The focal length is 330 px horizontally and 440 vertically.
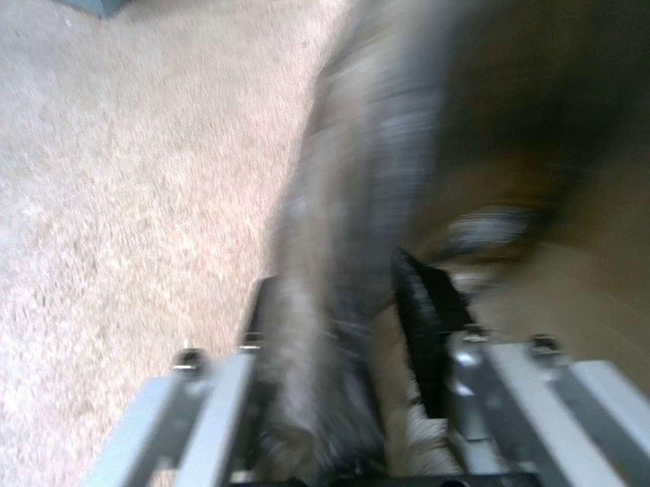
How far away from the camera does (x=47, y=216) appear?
0.333 meters

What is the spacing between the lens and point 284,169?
1.220 feet

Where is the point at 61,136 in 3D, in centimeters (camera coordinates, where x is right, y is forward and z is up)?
(-29.8, 37.3, 9.7)

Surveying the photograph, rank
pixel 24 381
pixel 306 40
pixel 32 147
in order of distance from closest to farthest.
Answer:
pixel 24 381 → pixel 32 147 → pixel 306 40

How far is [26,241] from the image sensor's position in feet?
1.056

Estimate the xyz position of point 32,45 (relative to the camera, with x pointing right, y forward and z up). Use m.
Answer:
(-0.381, 0.430, 0.201)

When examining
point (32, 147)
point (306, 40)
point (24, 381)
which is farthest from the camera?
point (306, 40)

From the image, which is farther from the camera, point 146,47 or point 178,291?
point 146,47

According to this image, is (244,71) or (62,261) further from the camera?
(244,71)

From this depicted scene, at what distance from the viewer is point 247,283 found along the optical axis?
1.047ft

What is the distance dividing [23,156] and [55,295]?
14.9 cm

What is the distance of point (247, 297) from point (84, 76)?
1.042 feet

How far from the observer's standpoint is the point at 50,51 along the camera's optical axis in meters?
0.427

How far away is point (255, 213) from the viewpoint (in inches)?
13.68

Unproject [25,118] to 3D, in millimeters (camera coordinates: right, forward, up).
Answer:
(-346, 381, 115)

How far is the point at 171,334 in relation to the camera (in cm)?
29.6

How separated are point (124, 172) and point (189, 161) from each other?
0.227 ft

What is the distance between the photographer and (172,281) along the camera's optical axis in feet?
1.032

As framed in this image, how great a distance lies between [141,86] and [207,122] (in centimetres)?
9.9

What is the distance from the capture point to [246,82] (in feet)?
1.381

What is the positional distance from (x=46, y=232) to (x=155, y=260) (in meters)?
0.114

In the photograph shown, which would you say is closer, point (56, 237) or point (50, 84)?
point (56, 237)

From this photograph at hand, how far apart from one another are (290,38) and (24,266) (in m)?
0.362
